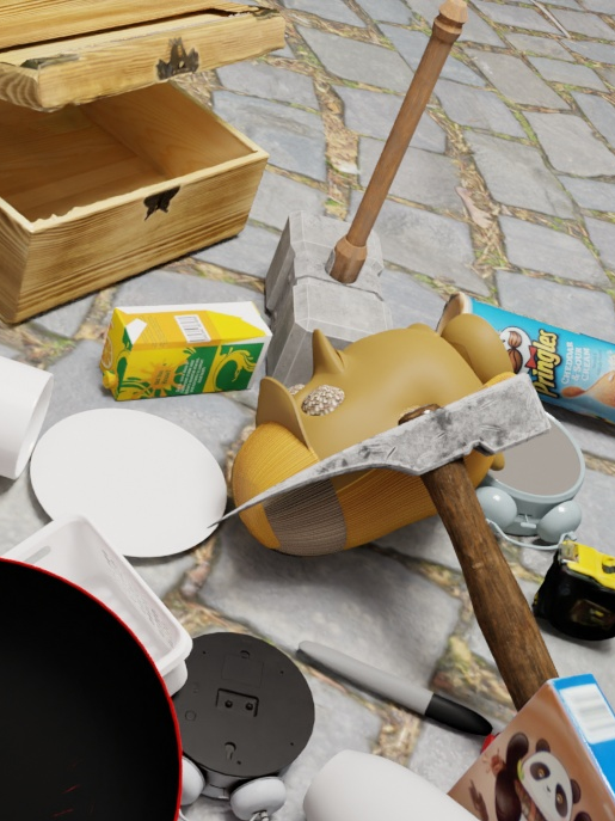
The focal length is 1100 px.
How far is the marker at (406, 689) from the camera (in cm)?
71.5
